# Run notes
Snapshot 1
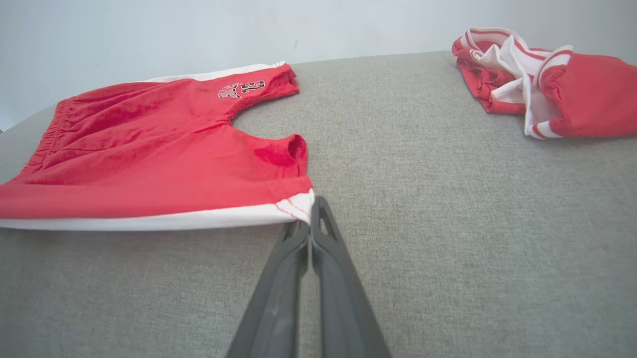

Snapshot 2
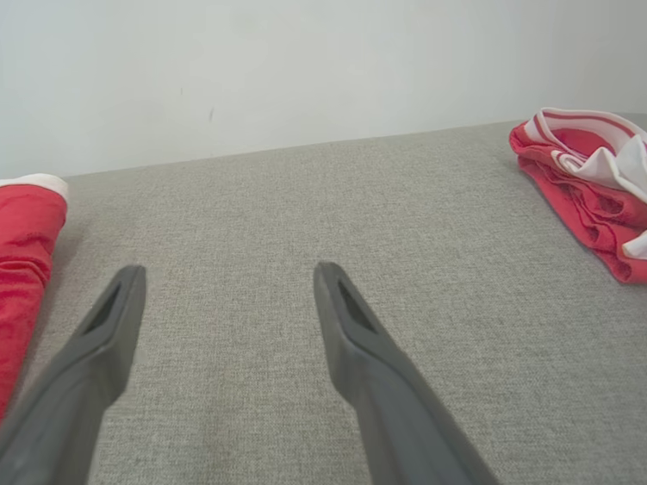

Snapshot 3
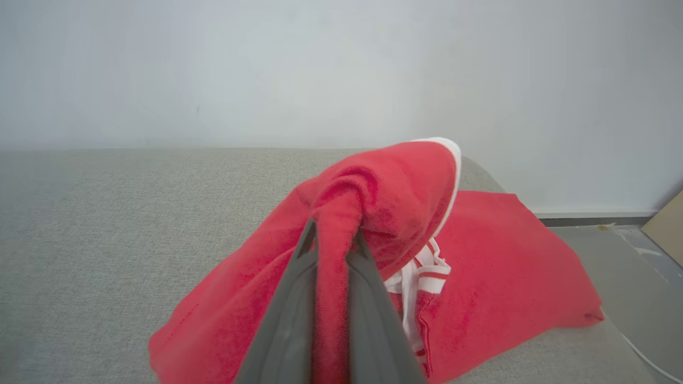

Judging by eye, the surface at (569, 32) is 17.0 inches from the camera.
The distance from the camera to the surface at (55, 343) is 6.5 inches.
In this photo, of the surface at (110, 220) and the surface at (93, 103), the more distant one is the surface at (93, 103).
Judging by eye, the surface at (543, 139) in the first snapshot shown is 7.7 inches from the camera.
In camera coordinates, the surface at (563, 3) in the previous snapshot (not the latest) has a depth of 21.6 inches.
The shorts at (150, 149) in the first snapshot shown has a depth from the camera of 9.0 inches.
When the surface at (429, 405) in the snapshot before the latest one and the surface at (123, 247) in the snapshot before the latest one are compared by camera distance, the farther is the surface at (123, 247) in the snapshot before the latest one.
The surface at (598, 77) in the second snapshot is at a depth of 23.3 inches.
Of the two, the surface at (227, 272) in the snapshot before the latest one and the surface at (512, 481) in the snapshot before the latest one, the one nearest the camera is the surface at (512, 481) in the snapshot before the latest one.
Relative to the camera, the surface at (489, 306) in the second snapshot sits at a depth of 8.8 inches.
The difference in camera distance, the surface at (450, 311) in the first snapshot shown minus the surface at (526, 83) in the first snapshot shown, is -3.4 inches.
